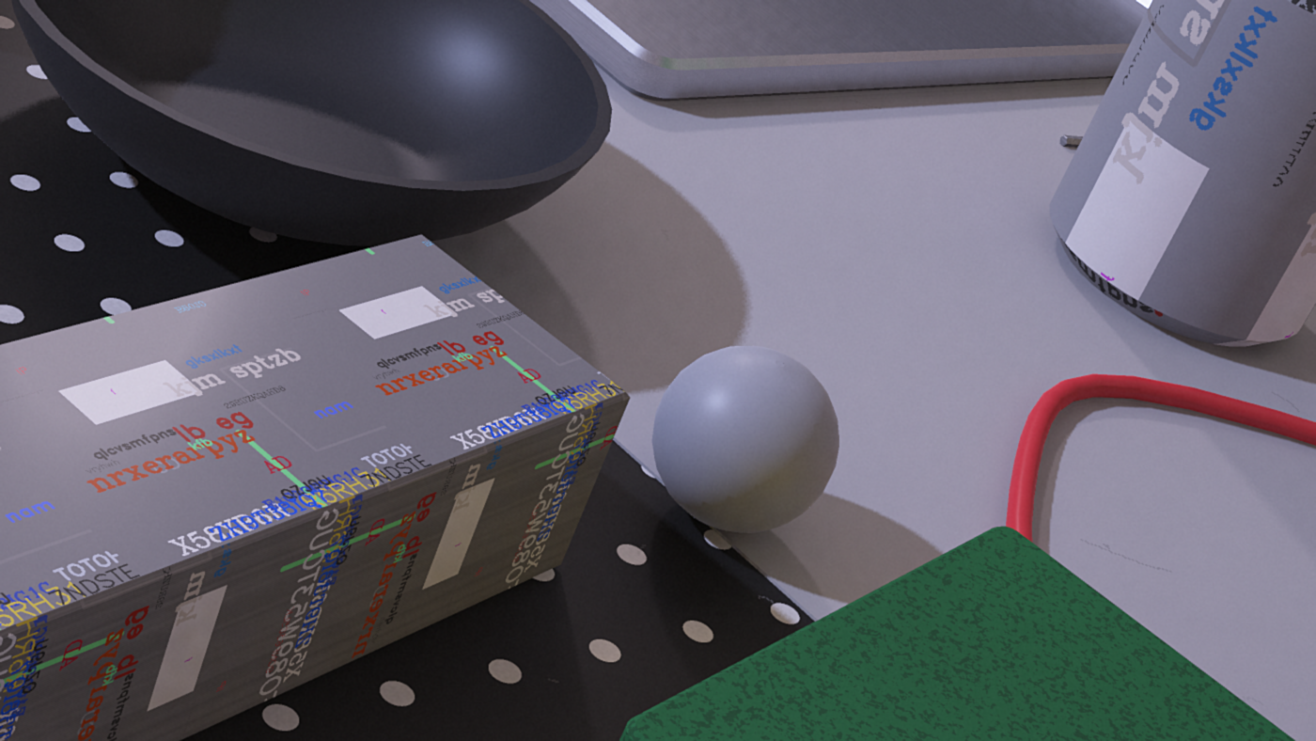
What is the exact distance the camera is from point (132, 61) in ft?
1.522

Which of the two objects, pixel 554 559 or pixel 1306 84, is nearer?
pixel 554 559

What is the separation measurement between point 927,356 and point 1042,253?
81 mm

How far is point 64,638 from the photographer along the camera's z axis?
279mm

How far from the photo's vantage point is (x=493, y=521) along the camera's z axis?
1.155 feet

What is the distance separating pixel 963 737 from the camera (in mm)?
317

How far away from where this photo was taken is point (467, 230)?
0.431m

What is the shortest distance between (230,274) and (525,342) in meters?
0.083

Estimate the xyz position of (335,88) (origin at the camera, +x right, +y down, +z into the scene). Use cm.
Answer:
(-7.0, -6.1, 48.9)

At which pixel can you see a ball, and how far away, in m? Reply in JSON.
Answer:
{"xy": [745, 439], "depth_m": 0.387}

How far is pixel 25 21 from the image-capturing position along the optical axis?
411mm

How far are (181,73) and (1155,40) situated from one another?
22.5 centimetres

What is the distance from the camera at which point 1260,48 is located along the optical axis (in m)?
0.508

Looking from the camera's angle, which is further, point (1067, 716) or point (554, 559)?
point (554, 559)

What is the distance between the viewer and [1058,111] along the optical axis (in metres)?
0.646

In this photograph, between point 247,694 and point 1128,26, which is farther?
point 1128,26

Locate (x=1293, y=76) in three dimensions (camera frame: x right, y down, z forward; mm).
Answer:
(143, -66, 507)

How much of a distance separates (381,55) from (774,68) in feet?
0.391
